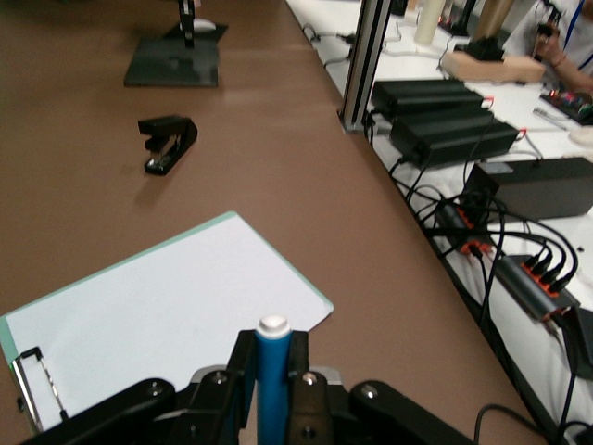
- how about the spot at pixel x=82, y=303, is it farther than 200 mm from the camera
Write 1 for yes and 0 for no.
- 1
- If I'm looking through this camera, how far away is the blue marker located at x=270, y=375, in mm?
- The depth of the blue marker located at x=270, y=375 is 142 mm.
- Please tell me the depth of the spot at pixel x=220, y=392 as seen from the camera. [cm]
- From the lens, the spot at pixel x=220, y=392 is about 11.1 cm away.
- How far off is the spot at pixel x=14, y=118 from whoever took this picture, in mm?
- The spot at pixel x=14, y=118 has a depth from the camera of 677 mm.
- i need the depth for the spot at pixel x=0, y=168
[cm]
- The spot at pixel x=0, y=168 has a depth from the camera of 56.7 cm.
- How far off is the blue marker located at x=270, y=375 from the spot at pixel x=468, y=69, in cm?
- Going straight from the spot at pixel x=468, y=69 to the blue marker located at x=270, y=375 covers 119.0 cm.
